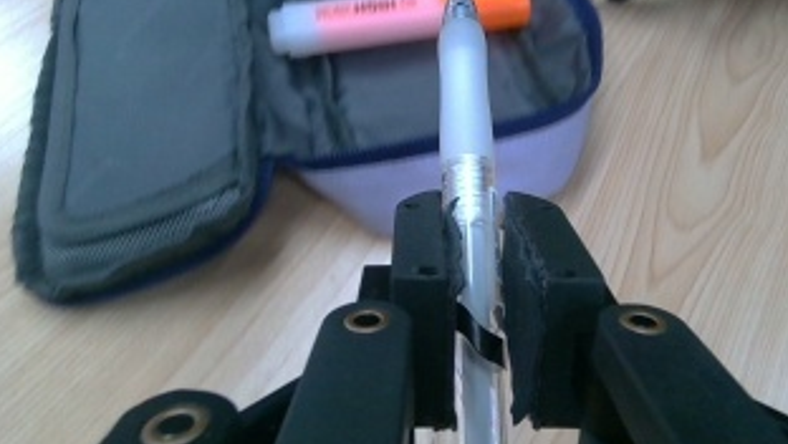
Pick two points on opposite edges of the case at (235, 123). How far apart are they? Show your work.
Actual size ≈ 23.3 cm
Endpoints: (34, 123), (587, 123)
Size in the image = 587 - 34 = 553 px
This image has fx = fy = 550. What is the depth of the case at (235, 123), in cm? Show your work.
Distance = focal length × actual size / size in the image = 550 × 23.3 / 553 = 23.2 cm
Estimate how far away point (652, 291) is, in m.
0.208
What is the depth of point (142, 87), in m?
0.229
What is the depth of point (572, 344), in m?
0.081
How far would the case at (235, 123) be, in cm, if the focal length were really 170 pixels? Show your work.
Distance = focal length × actual size / size in the image = 170 × 23.3 / 553 = 7.2 cm
